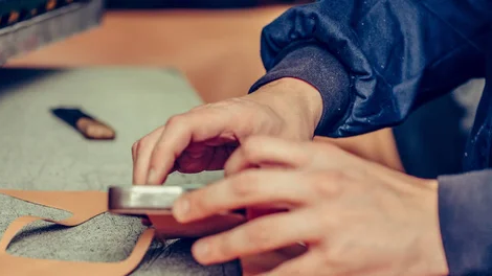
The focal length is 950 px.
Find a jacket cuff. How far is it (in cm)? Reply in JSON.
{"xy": [317, 77], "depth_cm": 86.0}
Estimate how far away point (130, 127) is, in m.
1.06
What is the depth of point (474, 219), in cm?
64.9
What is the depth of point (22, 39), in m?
1.12
